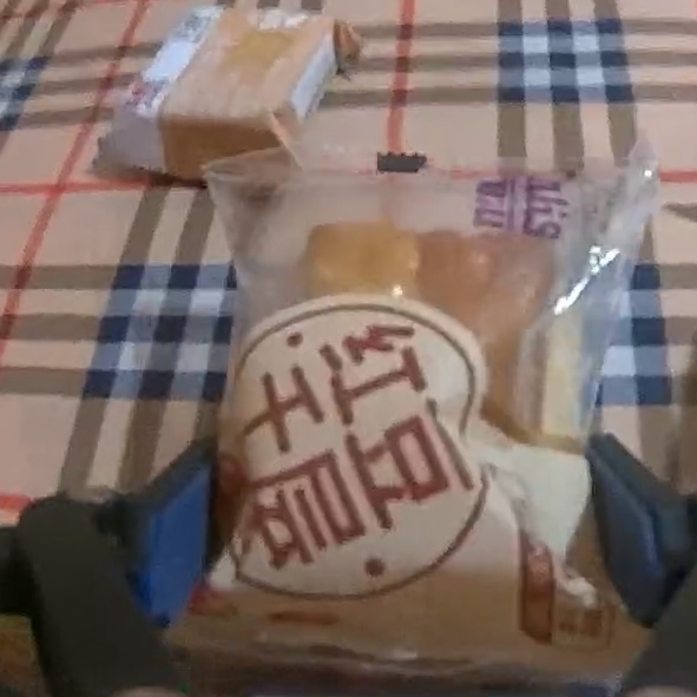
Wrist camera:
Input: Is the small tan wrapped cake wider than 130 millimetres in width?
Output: No
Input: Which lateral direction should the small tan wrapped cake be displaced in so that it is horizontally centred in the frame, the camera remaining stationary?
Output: Right
